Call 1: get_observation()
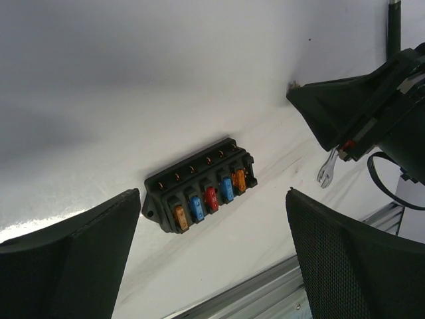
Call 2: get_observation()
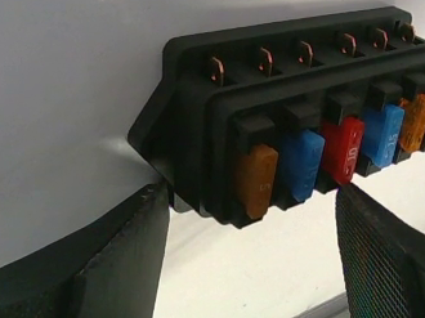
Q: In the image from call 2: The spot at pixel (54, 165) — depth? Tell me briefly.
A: Roughly 13.1 centimetres.
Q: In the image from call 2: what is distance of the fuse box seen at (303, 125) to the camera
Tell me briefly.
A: I'd estimate 12.3 centimetres.
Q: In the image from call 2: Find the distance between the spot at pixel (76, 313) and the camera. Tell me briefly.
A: 8.0 centimetres from the camera.
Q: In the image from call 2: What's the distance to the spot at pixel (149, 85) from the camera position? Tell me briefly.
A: It's about 13.5 centimetres away.
